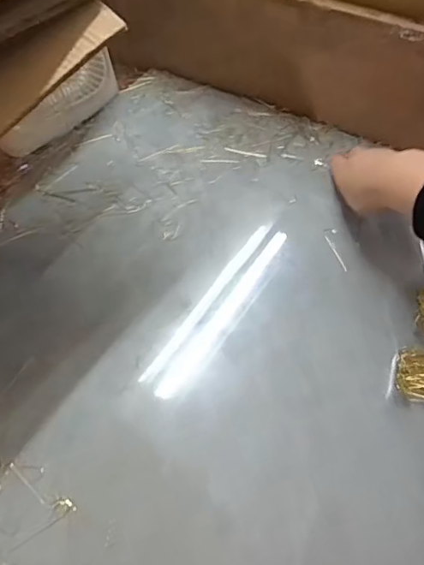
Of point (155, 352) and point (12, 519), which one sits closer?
point (12, 519)

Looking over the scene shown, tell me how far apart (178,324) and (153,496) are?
0.175 meters

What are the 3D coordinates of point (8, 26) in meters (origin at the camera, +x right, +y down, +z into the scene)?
(-0.150, -0.188, 0.384)

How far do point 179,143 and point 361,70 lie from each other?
9.38 inches

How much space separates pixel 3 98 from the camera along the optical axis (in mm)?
403

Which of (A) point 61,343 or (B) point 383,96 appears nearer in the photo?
(A) point 61,343

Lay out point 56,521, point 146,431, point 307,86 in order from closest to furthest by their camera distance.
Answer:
point 56,521
point 146,431
point 307,86

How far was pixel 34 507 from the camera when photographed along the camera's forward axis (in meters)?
0.399

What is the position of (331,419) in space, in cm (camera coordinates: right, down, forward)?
(10.6, 12.2, 42.4)

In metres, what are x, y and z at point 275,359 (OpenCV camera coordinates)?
(0.060, 0.073, 0.458)

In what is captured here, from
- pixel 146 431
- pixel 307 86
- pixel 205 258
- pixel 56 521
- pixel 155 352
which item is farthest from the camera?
pixel 307 86

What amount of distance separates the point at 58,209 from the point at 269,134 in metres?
0.286

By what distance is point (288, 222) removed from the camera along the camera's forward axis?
22.01 inches

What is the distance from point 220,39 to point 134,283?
1.171 ft

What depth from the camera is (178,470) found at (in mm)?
409

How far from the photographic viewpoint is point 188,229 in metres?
0.570

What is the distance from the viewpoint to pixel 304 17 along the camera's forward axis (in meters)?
0.573

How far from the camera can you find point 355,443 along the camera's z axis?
41.0cm

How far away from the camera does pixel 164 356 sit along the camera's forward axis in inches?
19.06

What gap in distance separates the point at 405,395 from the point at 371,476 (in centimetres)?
7.9

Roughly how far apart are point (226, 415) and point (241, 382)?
0.035 m

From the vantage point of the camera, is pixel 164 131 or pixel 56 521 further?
pixel 164 131

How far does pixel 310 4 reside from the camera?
0.557 metres
